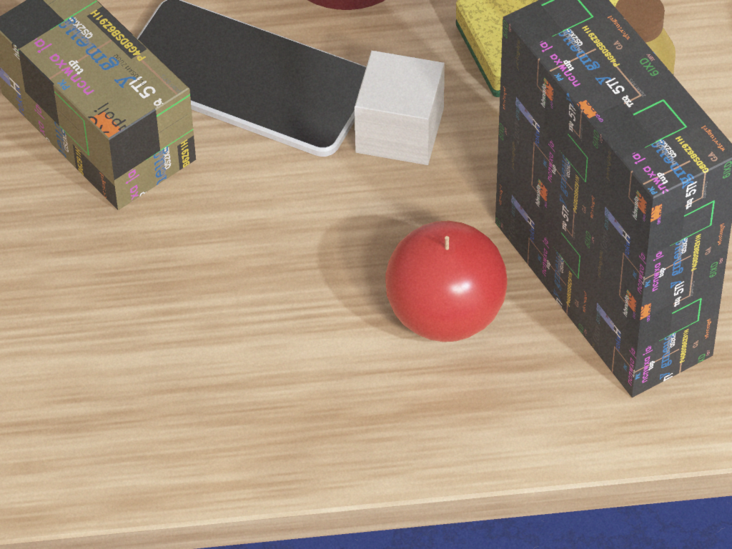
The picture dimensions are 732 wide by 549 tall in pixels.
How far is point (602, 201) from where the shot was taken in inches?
68.50

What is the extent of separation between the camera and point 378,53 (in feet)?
6.34

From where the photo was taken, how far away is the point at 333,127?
6.393 feet

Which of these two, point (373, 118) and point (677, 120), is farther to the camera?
point (373, 118)

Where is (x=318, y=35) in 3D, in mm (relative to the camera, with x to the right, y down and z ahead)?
(-31, -157, 2005)

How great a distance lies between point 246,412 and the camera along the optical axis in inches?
72.12

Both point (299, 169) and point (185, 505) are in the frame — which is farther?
point (299, 169)

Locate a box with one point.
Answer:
(612, 187)

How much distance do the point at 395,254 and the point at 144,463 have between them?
196 millimetres

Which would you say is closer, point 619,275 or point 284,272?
point 619,275

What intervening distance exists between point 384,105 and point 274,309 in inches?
5.83

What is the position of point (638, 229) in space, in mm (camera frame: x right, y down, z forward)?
(153, -25, 1710)

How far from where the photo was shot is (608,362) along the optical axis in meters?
1.84

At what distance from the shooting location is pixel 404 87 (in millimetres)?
1917

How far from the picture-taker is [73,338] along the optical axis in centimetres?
186.5

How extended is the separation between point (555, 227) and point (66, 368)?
0.31 metres

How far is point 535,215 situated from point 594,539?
2.916 ft

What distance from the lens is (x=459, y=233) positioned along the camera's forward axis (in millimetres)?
1826

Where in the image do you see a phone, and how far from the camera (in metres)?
(256, 76), 1.974 metres
